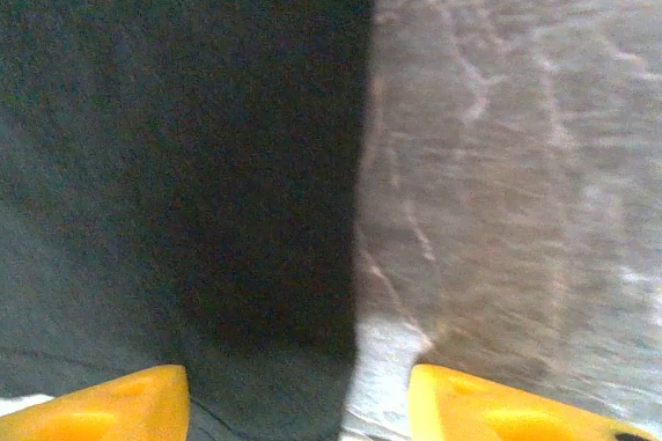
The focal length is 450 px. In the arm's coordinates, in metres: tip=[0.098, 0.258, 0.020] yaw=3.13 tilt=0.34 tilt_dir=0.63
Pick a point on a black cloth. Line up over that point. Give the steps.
Black cloth: at (144, 108)
Going straight down, the gripper lands at: (304, 366)
Error right in the image: about -0.027 m
Error up in the image: about 0.055 m
Image right, in the arm's axes = (cos(yaw), sin(yaw)) = (cos(3.13), sin(3.13)) = (-1.000, 0.012)
Image up, in the arm's axes = (-sin(yaw), cos(yaw)) = (-0.012, -1.000)
Move = error right * image right + error up * image up = -0.027 * (-1.000, 0.012) + 0.055 * (-0.012, -1.000) = (0.026, -0.055) m
Goal = tip + move = (0.098, 0.258) + (0.026, -0.055) = (0.124, 0.203) m
Distance to move = sqrt(0.026^2 + (-0.055)^2) = 0.061 m
Lined up before the move (within 0.02 m)? 0.061 >= 0.02, so no
